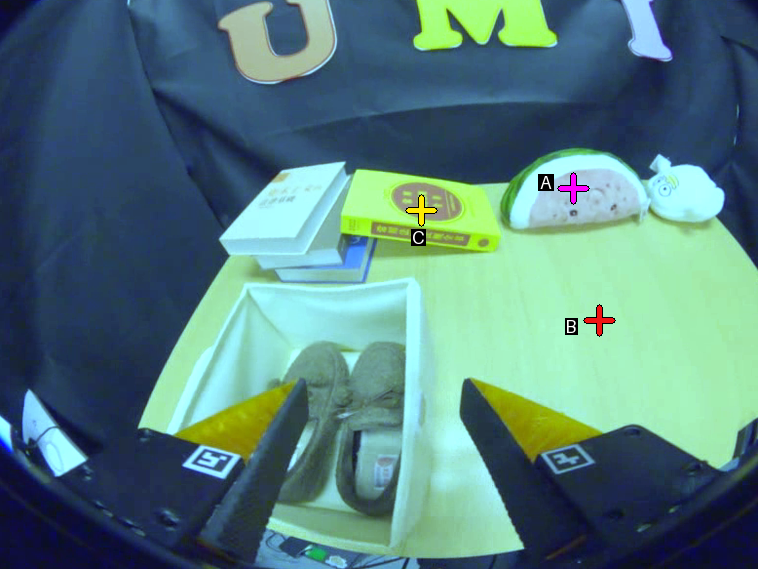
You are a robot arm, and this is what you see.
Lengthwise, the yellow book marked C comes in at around 0.268 m.
